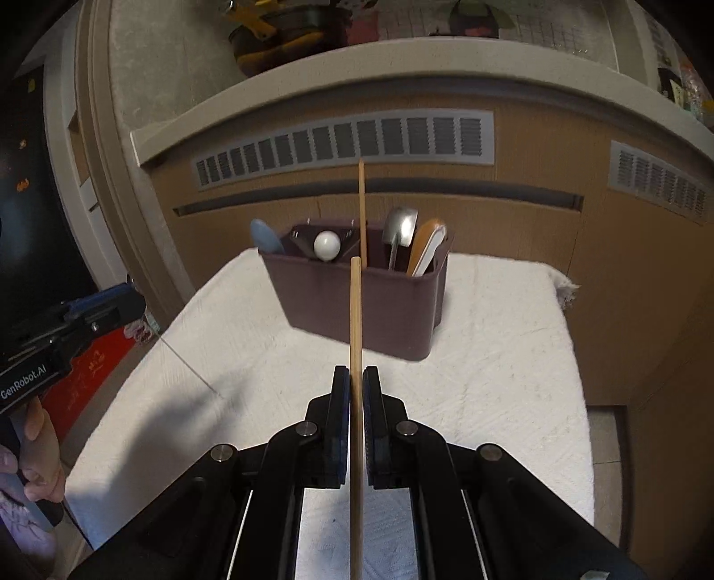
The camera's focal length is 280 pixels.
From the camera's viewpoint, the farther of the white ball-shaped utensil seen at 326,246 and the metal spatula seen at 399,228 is the metal spatula.
